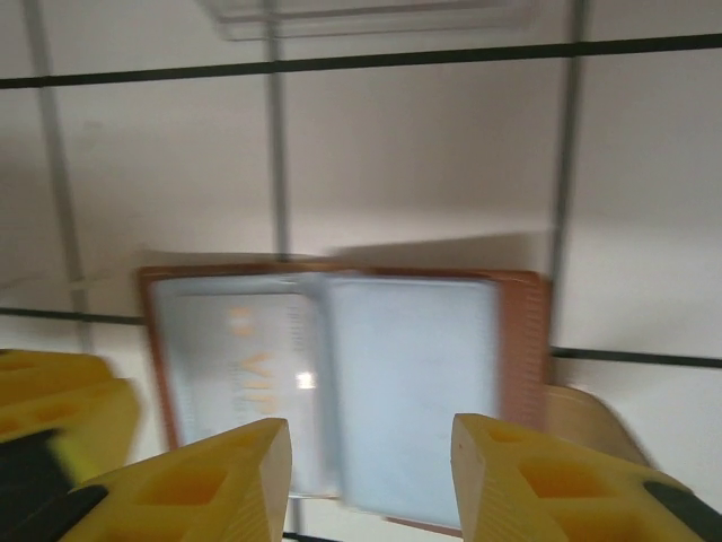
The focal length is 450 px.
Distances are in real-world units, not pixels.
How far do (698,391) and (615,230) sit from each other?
64 millimetres

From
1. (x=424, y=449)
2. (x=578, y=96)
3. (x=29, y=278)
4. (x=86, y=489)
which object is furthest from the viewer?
(x=29, y=278)

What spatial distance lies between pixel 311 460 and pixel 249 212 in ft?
0.336

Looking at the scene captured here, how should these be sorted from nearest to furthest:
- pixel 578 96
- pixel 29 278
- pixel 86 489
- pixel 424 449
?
pixel 86 489, pixel 578 96, pixel 424 449, pixel 29 278

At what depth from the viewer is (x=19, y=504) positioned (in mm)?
110

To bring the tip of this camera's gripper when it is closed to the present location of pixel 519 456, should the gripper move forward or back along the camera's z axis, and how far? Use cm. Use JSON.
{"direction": "back", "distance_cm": 2.2}

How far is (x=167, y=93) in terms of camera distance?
169 mm

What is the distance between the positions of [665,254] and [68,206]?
23.2 cm

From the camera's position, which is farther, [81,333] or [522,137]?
[81,333]

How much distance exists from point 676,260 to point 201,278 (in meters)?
0.169

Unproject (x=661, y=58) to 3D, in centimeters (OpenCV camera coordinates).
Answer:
(9.0, -6.5, 13.3)

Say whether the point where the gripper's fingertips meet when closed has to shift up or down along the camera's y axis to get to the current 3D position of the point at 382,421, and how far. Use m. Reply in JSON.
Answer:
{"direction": "down", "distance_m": 0.021}

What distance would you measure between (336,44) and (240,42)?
0.036 m

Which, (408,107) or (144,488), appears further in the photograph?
(408,107)

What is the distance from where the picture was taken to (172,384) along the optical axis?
18.9 cm

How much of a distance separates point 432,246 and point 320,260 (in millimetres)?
43

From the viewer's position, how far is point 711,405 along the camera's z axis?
0.499 ft

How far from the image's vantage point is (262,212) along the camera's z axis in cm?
17.2

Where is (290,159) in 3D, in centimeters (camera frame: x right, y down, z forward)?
(-2.6, -4.3, 16.5)

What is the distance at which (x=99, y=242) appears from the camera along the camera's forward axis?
191 mm

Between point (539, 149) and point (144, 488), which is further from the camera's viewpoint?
point (539, 149)

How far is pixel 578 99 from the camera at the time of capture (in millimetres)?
140

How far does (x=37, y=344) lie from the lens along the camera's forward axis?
21.3 cm

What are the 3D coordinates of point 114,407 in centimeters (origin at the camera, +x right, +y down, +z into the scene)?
(-7.7, 4.1, 13.9)

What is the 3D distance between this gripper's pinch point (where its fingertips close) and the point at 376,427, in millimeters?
80

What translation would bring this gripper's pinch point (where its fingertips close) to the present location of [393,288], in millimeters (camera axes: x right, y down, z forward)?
(9, -30, 65)

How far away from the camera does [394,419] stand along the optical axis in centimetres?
16.7
